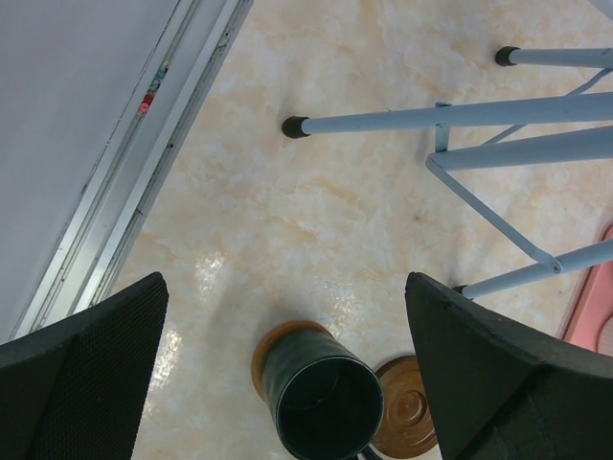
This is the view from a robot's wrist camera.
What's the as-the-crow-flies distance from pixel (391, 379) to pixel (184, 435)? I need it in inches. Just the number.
8.3
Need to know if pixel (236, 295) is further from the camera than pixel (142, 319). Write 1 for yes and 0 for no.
1
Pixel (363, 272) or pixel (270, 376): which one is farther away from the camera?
pixel (363, 272)
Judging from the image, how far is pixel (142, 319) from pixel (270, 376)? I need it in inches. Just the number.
10.1
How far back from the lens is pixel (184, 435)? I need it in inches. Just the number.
14.9
